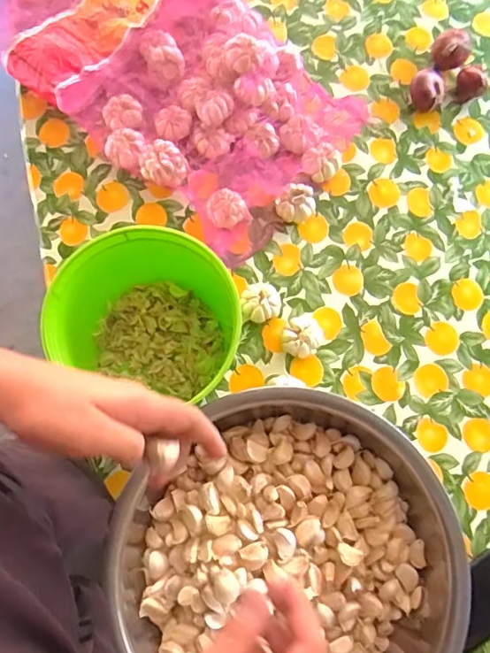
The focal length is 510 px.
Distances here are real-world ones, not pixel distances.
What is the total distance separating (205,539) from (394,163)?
23.68 inches

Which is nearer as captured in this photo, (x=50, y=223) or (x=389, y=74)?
(x=50, y=223)

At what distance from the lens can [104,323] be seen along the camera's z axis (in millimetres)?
688

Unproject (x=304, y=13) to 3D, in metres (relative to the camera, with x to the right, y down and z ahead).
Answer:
(0.100, -0.522, 0.859)

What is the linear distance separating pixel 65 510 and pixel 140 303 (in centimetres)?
29.5

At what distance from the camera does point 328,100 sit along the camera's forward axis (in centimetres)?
78.9

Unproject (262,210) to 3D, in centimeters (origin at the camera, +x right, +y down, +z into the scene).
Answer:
(2.6, -17.6, 77.9)

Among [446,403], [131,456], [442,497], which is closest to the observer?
[131,456]

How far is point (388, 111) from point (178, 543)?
71.0cm

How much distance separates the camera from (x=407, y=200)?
30.72 inches

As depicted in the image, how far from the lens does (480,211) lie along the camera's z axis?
0.785 metres

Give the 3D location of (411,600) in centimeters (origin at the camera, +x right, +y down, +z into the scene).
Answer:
(19.0, 31.1, 58.5)

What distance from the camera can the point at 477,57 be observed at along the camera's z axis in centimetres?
85.0

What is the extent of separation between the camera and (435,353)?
72.4cm

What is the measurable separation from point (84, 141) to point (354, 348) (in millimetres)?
508

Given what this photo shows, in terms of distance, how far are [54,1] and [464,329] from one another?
33.09 inches

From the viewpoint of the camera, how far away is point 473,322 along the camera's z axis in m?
0.737

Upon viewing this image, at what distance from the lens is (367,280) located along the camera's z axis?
745mm

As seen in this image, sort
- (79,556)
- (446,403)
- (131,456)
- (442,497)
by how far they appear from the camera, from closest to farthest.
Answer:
(131,456), (79,556), (442,497), (446,403)

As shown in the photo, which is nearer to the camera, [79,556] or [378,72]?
[79,556]

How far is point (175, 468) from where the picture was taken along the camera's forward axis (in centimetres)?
39.4

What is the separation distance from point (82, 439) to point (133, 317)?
1.213 ft
